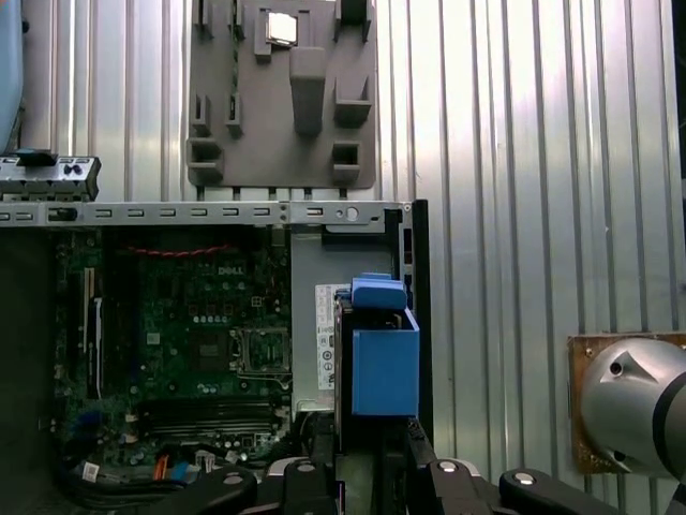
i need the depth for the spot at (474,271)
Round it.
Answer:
49 centimeters
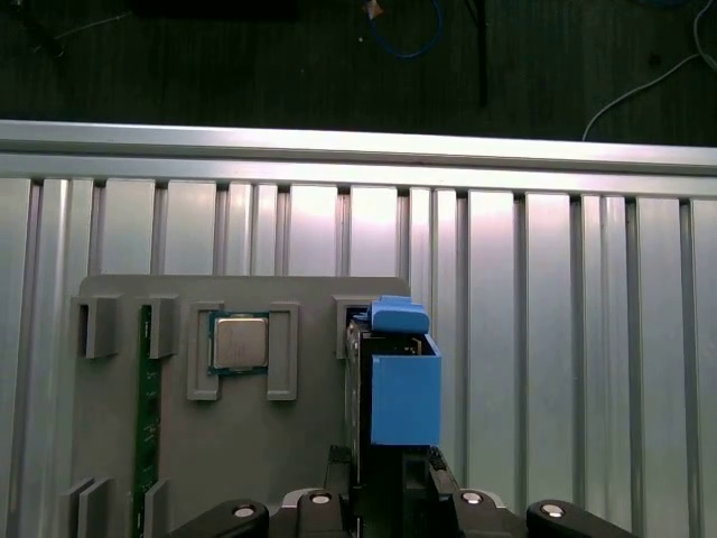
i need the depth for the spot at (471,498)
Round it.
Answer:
11 centimeters
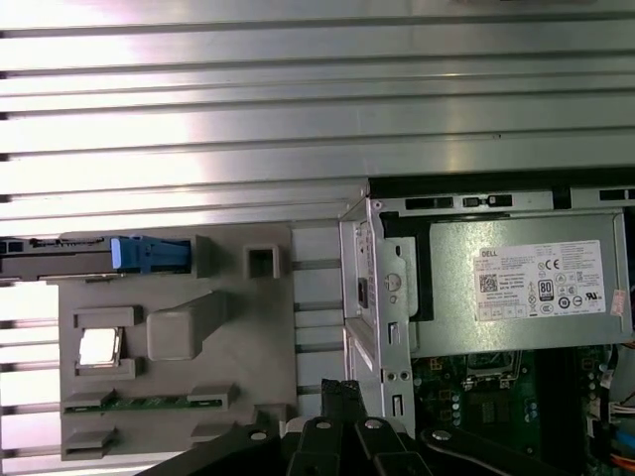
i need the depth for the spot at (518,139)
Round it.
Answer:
39 centimeters
